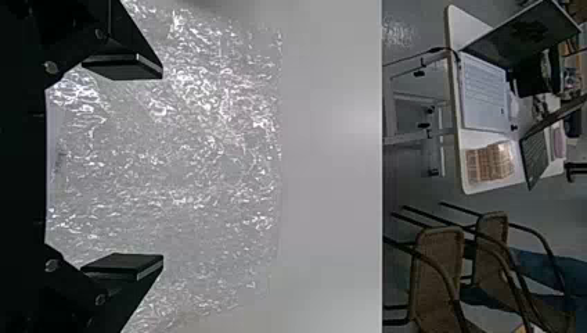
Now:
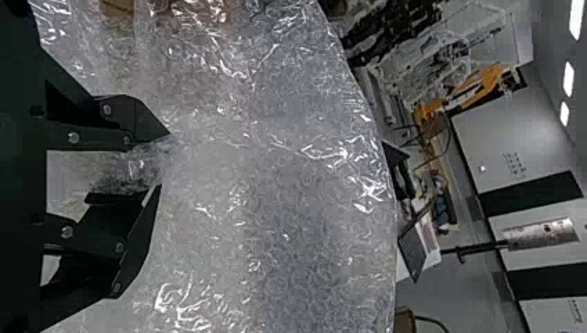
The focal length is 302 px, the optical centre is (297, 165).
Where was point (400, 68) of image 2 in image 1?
out of view
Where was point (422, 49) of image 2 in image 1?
out of view
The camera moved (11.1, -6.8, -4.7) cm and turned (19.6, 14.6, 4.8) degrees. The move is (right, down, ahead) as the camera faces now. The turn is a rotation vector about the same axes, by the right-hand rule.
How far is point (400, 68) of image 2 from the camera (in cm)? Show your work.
Same point in image 1: out of view, so can't triangulate
Estimated depth: about 498.2 cm
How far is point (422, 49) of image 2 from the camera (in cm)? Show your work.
Same point in image 1: out of view, so can't triangulate
Estimated depth: about 476.3 cm
